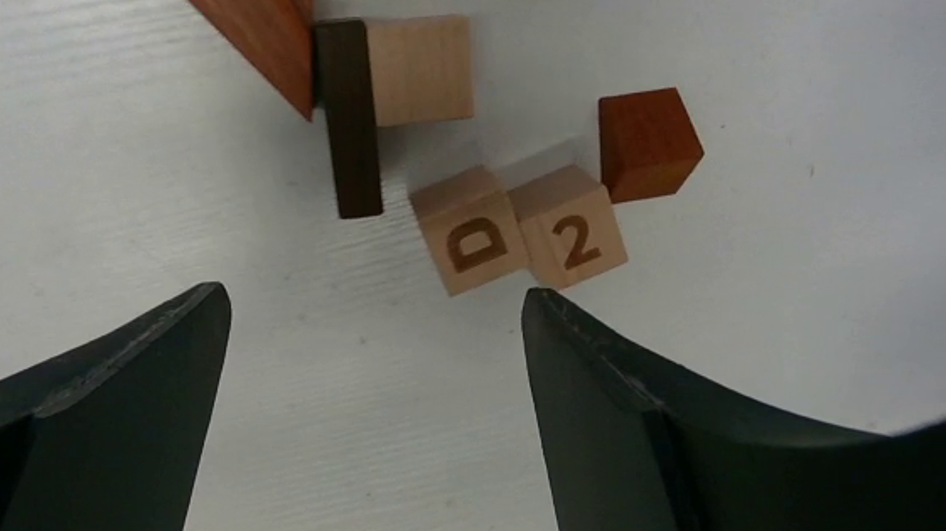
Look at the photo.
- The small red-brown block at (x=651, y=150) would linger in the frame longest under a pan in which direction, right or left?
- right
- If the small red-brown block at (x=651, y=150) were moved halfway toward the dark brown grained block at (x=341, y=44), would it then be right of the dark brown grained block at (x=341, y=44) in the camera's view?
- yes
